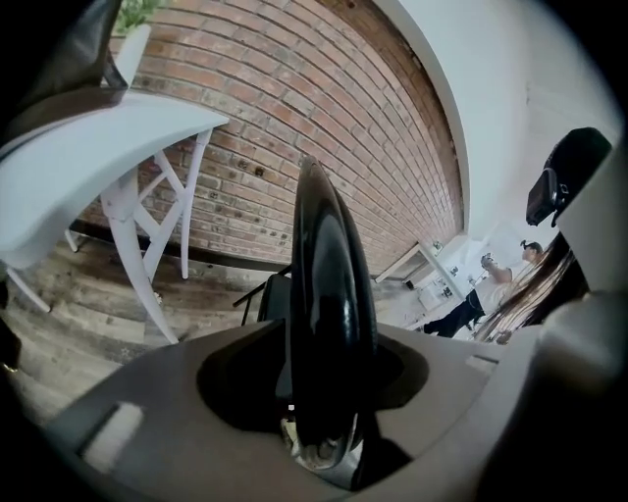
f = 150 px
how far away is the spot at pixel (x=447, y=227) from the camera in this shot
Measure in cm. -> about 157.4 cm
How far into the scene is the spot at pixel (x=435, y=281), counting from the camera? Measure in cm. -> about 276.0 cm
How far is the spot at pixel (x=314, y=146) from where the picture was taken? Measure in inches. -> about 20.7 in
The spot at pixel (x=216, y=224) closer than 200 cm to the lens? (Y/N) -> Y
